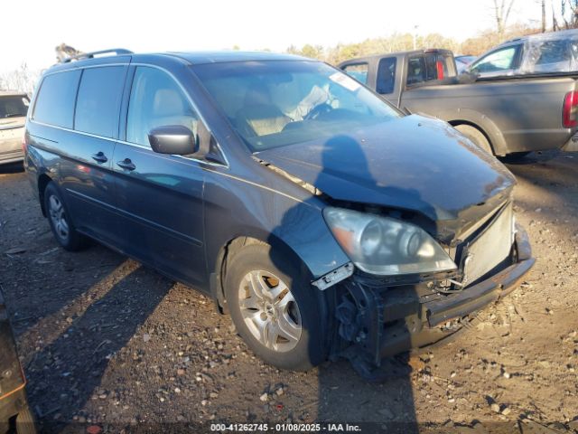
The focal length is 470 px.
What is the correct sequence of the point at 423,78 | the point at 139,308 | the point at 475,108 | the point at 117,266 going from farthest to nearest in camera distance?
the point at 423,78, the point at 475,108, the point at 117,266, the point at 139,308

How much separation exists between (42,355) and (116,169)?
4.71ft

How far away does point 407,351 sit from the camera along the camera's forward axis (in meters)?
2.49

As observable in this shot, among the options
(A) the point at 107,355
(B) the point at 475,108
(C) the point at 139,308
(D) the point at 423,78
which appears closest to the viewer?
(A) the point at 107,355

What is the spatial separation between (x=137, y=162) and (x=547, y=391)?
3.00 meters

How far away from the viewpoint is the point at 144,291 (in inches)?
161

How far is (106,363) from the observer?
313 centimetres

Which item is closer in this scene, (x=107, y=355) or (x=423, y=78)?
(x=107, y=355)

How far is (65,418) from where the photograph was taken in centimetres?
266

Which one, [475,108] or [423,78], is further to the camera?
[423,78]

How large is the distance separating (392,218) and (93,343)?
7.68ft

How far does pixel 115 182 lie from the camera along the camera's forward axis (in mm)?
3738

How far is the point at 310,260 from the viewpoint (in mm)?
2432

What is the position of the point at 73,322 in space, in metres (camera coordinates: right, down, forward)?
(-1.68, 0.82, 3.67)

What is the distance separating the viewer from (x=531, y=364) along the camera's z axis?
9.20ft

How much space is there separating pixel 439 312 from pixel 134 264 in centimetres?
323

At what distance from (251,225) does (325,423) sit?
3.73ft

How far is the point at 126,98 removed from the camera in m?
3.72

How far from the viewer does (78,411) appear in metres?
2.70

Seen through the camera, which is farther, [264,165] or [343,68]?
[343,68]

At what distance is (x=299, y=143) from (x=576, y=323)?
2210 millimetres

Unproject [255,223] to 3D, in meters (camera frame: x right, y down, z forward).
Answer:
(-0.19, 0.04, 2.69)

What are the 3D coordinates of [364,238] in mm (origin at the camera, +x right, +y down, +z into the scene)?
(375, 106, 2346)
